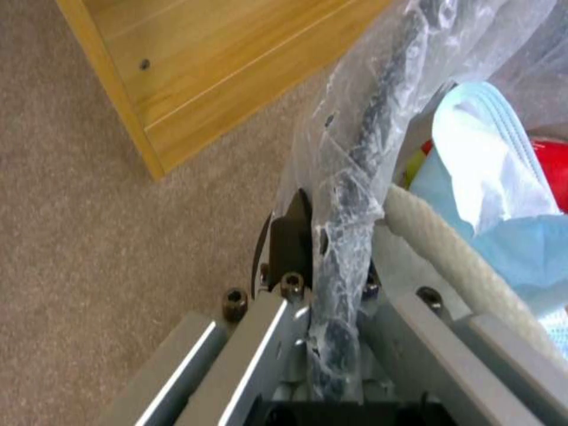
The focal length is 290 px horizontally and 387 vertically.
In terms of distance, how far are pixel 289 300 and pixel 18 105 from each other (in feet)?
1.748

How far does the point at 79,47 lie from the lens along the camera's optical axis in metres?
0.462

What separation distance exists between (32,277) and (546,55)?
20.26 inches

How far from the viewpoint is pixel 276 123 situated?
17.61 inches

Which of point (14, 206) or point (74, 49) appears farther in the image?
point (74, 49)

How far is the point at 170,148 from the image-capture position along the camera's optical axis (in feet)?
1.252

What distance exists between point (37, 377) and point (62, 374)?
2.7 cm

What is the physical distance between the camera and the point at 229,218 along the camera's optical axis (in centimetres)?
40.2

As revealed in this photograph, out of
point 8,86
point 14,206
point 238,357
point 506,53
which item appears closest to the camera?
point 238,357

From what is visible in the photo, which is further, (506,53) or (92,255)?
(92,255)

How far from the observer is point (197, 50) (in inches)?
14.34

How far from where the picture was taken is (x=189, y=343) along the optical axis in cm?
7.8

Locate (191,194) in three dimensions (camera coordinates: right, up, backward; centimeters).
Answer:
(-13.3, 2.1, -40.8)

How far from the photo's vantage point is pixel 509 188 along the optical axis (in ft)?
0.434

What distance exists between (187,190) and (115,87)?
15.0cm

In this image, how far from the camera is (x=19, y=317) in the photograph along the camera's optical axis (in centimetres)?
34.6

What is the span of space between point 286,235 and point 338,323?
1.33 inches

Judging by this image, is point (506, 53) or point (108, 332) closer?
point (506, 53)

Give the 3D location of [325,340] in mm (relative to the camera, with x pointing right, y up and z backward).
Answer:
(13, -31, -95)

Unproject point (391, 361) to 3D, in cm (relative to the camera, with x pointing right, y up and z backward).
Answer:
(3.4, -3.5, -9.1)

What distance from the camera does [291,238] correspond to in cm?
11.5

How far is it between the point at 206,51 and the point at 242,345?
0.352m

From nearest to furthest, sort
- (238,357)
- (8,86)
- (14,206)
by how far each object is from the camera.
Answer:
(238,357)
(14,206)
(8,86)
